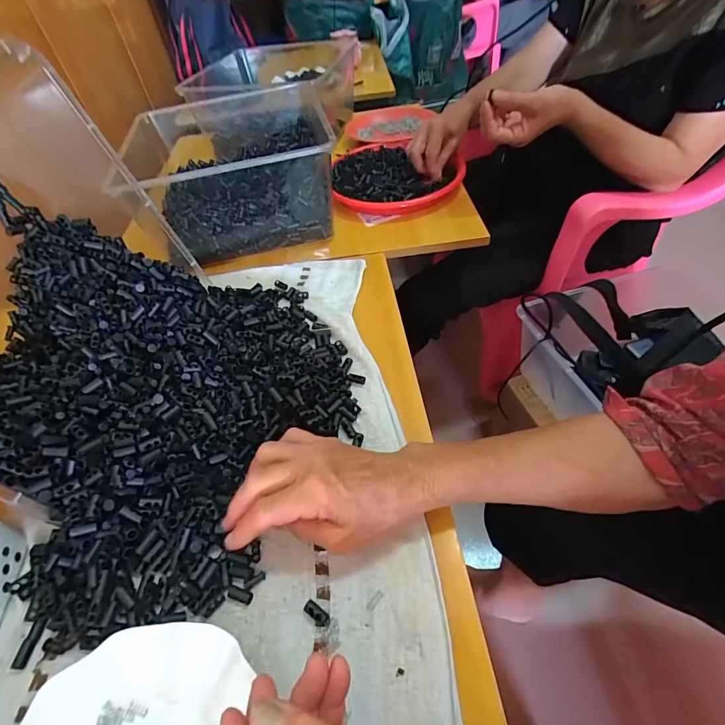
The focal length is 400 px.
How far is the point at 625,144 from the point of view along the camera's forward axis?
59.2 centimetres

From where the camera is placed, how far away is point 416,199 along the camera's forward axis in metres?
0.62

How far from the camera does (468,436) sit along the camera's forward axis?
37.54 inches

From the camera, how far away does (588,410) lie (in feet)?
2.22

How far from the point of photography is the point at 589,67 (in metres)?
0.70

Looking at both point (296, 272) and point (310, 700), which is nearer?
point (310, 700)

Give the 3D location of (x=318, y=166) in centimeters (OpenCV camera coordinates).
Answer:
(-6.3, -27.9, 57.0)

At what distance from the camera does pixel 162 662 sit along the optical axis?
280 mm

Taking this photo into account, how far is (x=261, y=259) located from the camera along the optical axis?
0.60 meters

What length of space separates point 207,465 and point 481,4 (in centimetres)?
232.2

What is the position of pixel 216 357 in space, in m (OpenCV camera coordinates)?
(-0.152, -0.006, 0.416)

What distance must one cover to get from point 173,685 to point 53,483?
0.568 ft

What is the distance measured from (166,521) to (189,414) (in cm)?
9.4

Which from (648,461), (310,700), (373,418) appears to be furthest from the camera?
(373,418)

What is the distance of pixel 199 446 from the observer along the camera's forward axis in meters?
0.37

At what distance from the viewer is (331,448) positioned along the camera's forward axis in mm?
312

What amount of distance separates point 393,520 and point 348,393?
6.01 inches

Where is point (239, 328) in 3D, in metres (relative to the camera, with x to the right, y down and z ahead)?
(-0.141, -0.039, 0.458)

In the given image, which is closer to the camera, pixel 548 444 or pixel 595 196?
pixel 548 444

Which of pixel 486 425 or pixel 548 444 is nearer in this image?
pixel 548 444

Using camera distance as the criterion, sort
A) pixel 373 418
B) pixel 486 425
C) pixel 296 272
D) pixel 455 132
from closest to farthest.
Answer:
pixel 373 418
pixel 296 272
pixel 455 132
pixel 486 425

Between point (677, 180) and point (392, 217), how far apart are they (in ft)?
1.48

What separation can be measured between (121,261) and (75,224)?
0.196 feet
